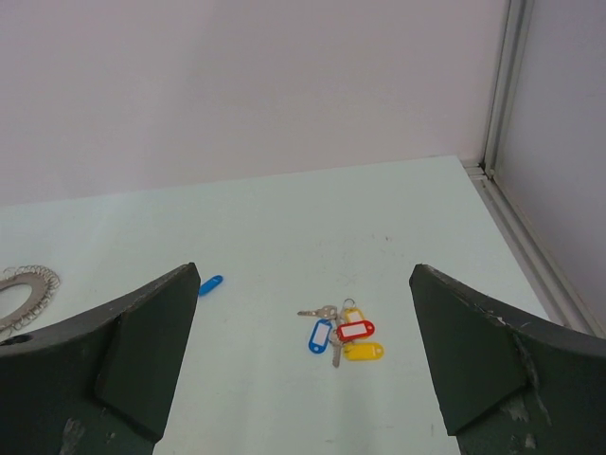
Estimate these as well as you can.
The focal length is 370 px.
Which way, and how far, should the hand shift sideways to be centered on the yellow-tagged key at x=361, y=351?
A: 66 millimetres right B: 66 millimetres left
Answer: A
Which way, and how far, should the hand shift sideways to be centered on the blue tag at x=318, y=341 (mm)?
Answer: 15 millimetres right
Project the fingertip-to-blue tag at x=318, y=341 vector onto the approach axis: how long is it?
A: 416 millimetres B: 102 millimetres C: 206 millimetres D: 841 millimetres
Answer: B
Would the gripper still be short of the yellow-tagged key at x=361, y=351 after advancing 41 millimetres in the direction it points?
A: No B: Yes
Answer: B
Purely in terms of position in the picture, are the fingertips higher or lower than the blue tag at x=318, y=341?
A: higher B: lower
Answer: A
